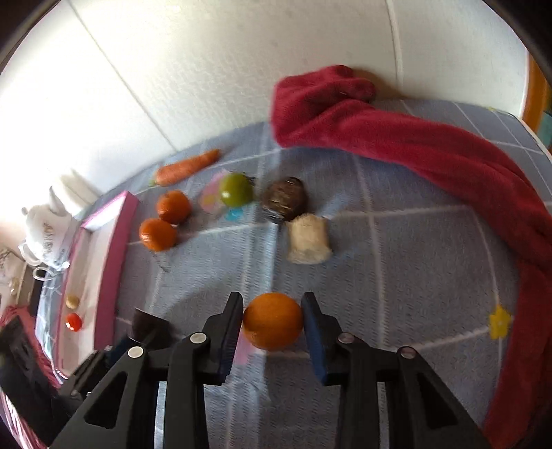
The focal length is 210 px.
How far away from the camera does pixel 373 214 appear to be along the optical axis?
15.8 centimetres

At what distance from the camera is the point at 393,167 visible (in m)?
0.173

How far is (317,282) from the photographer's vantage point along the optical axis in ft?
0.487

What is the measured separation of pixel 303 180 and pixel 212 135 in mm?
210

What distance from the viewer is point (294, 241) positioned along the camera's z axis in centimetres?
14.0

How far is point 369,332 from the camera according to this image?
119 millimetres

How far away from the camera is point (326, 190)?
185 mm

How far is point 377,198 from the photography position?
16.4cm

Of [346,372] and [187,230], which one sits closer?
[346,372]

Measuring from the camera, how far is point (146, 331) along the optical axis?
142 mm

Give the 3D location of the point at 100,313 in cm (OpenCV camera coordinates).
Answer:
(-20.0, 8.5, 17.8)

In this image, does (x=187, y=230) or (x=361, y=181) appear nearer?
(x=361, y=181)

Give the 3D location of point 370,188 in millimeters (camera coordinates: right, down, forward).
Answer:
(88, -47, 171)

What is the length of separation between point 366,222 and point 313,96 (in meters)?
0.136

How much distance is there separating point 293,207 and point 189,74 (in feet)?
0.835

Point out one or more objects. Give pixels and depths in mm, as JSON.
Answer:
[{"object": "red towel", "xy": [431, 155], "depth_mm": 126}]

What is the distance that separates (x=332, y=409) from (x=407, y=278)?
0.103 metres
